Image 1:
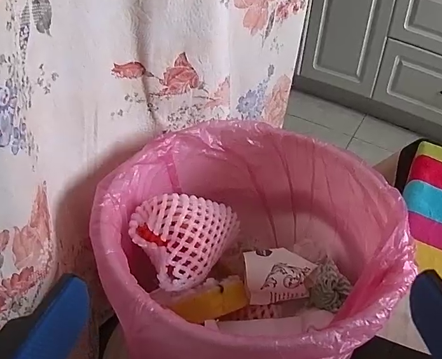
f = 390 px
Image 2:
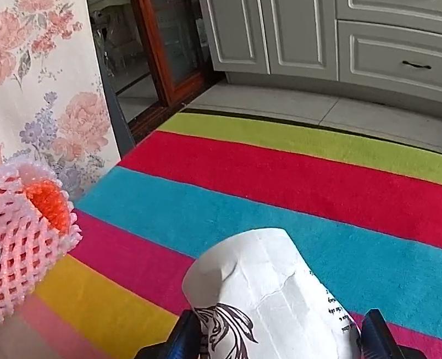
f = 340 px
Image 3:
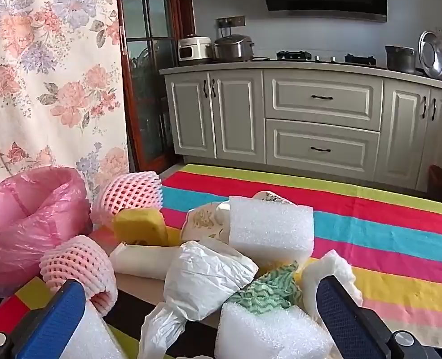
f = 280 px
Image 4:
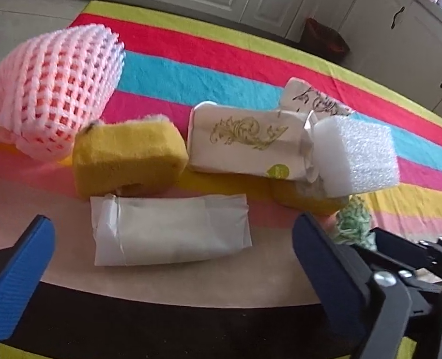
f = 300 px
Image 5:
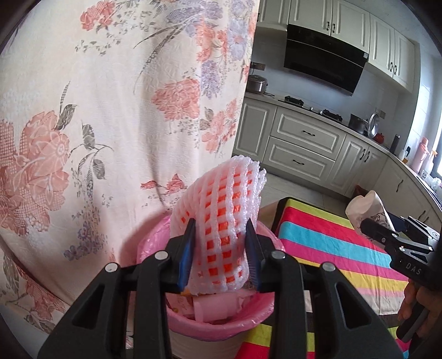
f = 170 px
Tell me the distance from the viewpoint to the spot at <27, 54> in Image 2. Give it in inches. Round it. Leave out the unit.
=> 18
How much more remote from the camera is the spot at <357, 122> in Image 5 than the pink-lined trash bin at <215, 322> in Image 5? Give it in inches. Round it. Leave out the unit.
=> 37
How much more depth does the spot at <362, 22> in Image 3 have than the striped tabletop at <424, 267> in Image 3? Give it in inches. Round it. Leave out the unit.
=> 52
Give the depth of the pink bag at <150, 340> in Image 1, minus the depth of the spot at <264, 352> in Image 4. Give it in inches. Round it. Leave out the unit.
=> 2
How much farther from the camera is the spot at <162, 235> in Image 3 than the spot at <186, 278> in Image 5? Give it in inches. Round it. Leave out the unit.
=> 10
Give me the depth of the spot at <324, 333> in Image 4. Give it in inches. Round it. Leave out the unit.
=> 7
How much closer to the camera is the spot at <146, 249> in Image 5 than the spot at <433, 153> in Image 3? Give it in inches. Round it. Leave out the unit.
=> 41
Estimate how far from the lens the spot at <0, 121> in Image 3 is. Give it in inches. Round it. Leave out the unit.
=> 16
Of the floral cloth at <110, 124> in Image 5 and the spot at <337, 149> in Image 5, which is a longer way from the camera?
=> spot at <337, 149> in Image 5
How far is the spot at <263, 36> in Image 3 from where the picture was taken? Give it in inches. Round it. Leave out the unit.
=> 79
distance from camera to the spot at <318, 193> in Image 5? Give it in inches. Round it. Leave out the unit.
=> 66
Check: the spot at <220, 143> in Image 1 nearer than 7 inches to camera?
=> No.
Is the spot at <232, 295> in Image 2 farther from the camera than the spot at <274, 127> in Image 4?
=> No.
